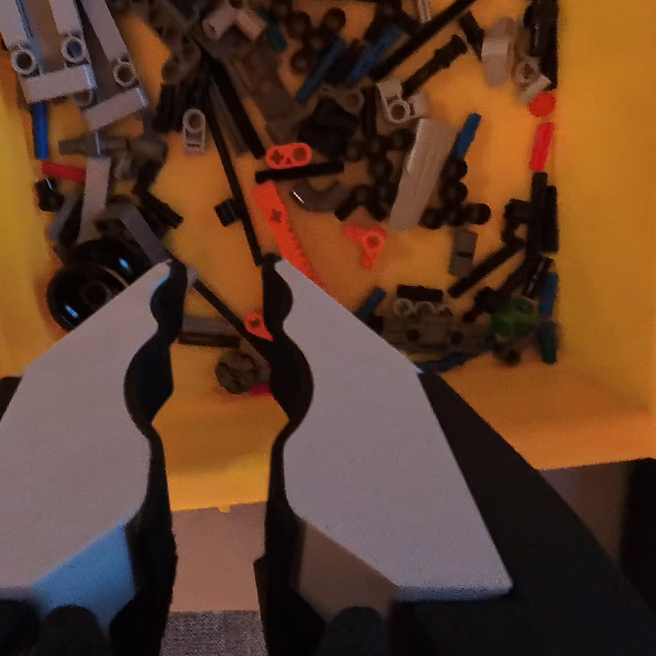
Kindly provide the distance between the spot at pixel (x=565, y=347) and the spot at pixel (x=411, y=144). Answer in mm. Answer in JSON.
=> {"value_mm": 94}
Compare the depth of the spot at pixel (x=565, y=347) and the spot at pixel (x=559, y=413); which is closer to the camera? Answer in JSON.
=> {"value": "spot at pixel (x=559, y=413)"}
The spot at pixel (x=559, y=413) to the spot at pixel (x=457, y=119), how far? Answer in mm. Answer in JSON.
=> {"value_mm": 104}
